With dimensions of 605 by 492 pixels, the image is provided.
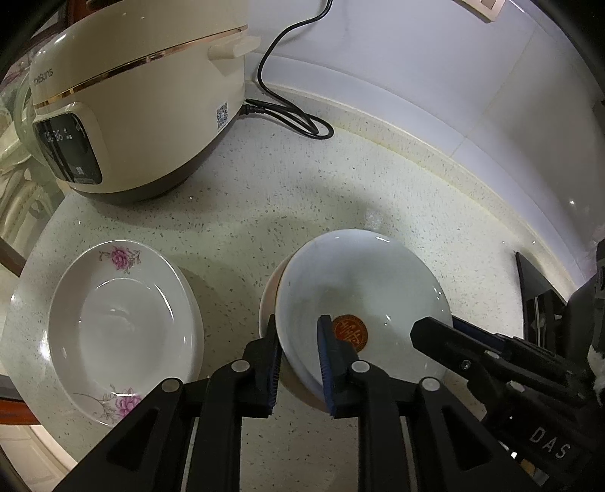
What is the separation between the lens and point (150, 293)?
14.3 centimetres

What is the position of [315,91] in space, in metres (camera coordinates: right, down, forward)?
(0.021, -0.253, 0.287)

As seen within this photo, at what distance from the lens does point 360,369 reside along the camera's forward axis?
0.225 ft

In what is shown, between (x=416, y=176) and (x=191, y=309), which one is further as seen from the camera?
(x=416, y=176)

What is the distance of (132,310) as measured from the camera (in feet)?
0.448

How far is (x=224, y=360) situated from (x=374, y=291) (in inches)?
4.41

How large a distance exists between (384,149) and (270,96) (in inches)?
7.76

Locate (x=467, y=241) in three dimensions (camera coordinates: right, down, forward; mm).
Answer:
(220, -22, 250)

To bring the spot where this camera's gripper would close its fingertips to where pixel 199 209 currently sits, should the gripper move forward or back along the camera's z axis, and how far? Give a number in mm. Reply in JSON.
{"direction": "forward", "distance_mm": 69}

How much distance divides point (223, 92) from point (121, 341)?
224 mm

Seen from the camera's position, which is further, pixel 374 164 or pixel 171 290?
pixel 374 164

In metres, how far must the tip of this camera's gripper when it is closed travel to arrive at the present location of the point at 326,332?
0.040

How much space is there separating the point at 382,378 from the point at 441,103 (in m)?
0.368

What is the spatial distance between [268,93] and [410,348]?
37.3 centimetres

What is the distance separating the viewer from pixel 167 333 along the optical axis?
13.5 cm

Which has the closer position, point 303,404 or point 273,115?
point 303,404

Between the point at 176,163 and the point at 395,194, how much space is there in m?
0.243

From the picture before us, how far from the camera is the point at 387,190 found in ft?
0.865

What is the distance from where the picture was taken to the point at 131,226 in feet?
0.577

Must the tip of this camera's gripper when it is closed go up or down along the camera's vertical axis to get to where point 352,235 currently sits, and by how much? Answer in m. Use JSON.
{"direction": "up", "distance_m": 0.046}

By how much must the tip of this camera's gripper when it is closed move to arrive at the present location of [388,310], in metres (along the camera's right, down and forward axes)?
(0.053, -0.003, 0.002)

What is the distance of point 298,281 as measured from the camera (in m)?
0.108

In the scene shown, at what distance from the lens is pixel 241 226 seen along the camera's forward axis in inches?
7.87

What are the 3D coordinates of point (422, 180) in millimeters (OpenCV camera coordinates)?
(179, -114, 295)

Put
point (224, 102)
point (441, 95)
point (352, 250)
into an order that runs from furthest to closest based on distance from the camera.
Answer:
point (441, 95) > point (224, 102) > point (352, 250)

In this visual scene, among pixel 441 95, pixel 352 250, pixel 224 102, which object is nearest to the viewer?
pixel 352 250

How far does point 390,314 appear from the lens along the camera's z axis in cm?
13.2
